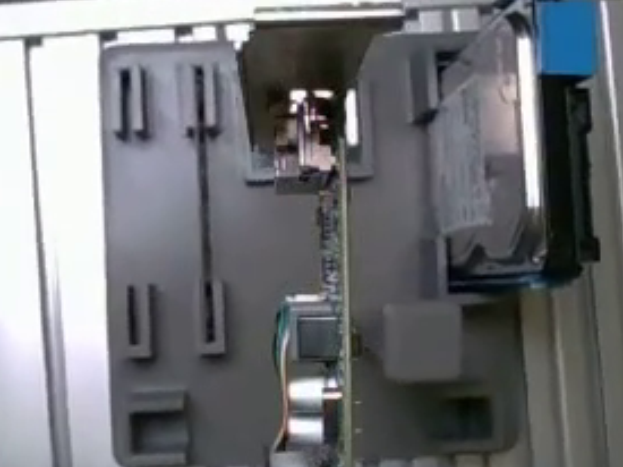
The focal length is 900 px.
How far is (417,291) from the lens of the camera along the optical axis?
462 millimetres

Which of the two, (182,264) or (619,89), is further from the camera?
(619,89)

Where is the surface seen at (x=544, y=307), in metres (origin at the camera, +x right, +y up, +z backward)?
(0.121, -0.039, -0.478)

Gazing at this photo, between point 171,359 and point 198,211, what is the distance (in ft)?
0.25

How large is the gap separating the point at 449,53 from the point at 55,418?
0.27 metres

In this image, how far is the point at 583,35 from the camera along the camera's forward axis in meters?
0.32

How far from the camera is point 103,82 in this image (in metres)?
0.46

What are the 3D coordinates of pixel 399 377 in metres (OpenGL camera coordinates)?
(0.031, -0.051, -0.320)

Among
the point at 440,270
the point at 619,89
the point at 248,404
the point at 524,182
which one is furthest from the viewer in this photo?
the point at 619,89

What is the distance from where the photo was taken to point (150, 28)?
1.536 feet

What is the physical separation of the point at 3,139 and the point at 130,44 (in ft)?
0.27

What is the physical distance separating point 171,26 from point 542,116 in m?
0.22

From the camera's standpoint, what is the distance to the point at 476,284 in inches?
16.48

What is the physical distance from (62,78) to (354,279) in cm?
18.6

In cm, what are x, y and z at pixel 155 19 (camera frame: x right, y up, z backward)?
(-8.3, 11.3, -46.7)

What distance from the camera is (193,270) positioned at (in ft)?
1.48

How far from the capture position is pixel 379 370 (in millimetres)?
461

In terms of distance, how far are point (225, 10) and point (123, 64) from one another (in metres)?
0.07

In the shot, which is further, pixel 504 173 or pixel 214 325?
pixel 214 325

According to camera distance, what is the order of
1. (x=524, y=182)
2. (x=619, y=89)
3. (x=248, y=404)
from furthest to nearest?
(x=619, y=89) > (x=248, y=404) > (x=524, y=182)

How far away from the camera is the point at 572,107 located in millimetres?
324

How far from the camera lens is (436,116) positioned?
444 millimetres

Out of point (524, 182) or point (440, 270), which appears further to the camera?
point (440, 270)
